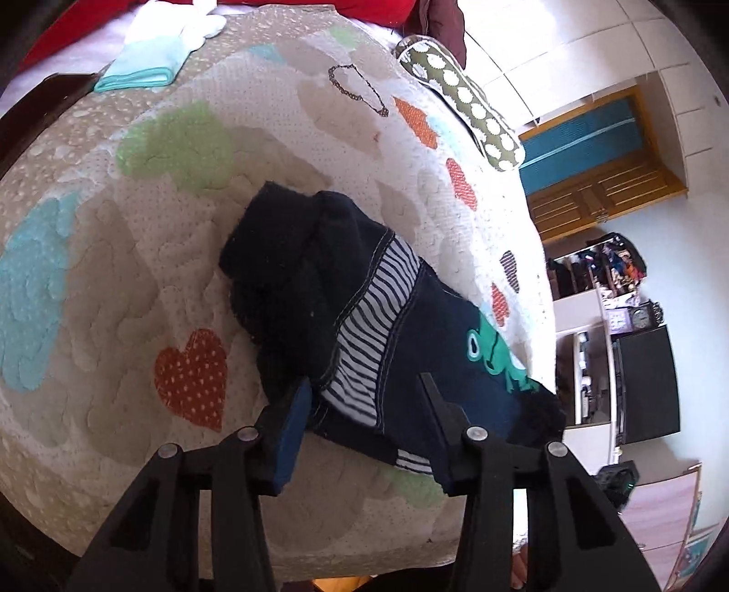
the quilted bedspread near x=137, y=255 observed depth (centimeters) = 10.6
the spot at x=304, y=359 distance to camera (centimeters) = 13.2
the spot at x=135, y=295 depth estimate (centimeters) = 10.2
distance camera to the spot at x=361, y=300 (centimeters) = 16.5
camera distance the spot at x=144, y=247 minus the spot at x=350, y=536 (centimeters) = -3.9
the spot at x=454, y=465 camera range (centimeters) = 6.8
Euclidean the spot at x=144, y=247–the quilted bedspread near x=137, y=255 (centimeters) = 0.6
